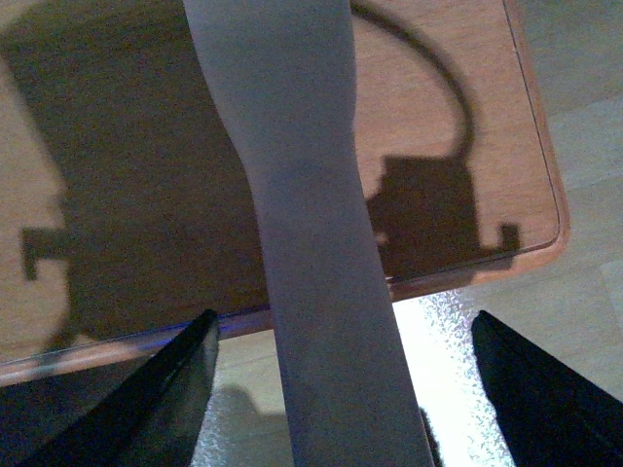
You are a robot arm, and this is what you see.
Gripper aimed at the brush near <311, 243>, within 1 centimetre?
no

